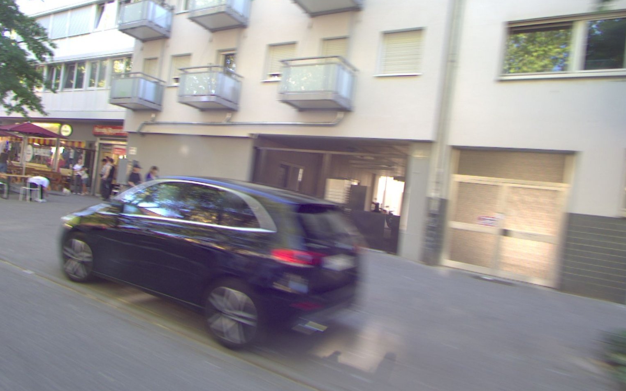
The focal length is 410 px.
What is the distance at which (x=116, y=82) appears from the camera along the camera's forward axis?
15.2 meters

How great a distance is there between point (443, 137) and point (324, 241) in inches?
288

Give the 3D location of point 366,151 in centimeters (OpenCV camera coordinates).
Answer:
(183, -146, 1415)

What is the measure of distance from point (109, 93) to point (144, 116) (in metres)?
3.11

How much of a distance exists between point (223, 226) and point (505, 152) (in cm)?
829

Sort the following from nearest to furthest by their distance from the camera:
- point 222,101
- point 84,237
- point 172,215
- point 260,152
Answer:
point 172,215, point 84,237, point 222,101, point 260,152

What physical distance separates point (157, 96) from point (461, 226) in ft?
38.1

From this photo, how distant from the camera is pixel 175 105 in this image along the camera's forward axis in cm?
1508

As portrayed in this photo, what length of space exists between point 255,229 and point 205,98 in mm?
9879

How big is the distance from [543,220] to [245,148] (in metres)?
8.71

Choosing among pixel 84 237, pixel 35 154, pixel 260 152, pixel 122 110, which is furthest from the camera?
pixel 35 154

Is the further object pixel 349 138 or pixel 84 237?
pixel 349 138

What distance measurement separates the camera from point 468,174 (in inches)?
414

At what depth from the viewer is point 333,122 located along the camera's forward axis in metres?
11.7

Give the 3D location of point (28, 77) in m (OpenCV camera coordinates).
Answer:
(-11.53, -4.62, 15.69)

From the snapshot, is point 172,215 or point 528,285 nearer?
point 172,215

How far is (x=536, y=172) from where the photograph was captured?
975cm

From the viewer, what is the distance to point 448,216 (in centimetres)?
1064

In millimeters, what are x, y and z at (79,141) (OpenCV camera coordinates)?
(-12085, -2694, 20153)

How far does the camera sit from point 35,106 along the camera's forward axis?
13820 mm

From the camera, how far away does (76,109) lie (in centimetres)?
1876

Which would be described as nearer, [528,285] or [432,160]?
[528,285]

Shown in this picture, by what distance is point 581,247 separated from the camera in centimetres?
898
